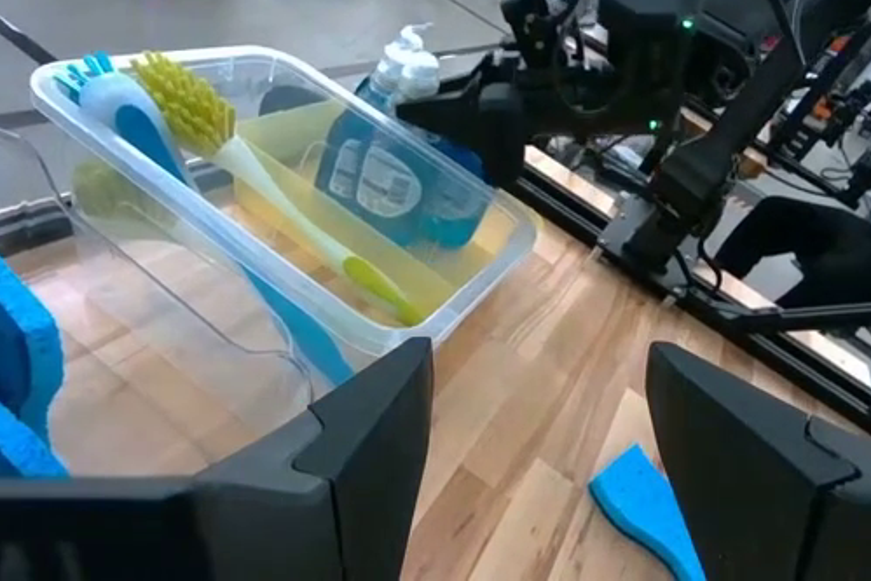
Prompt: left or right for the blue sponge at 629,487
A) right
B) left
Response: A)

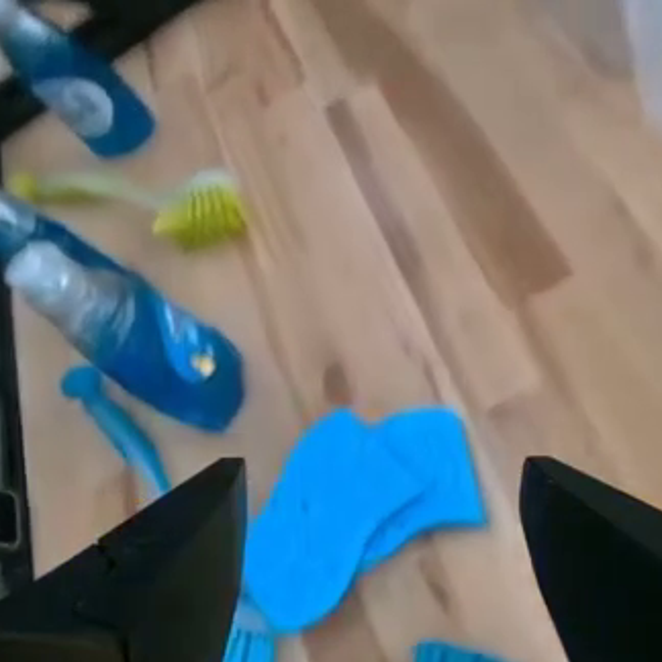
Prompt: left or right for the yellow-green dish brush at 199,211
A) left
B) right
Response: A)

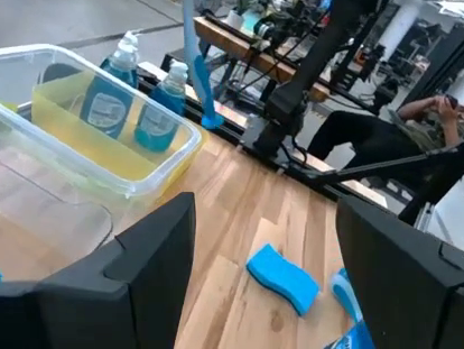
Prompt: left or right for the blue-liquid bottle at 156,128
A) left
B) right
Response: A)

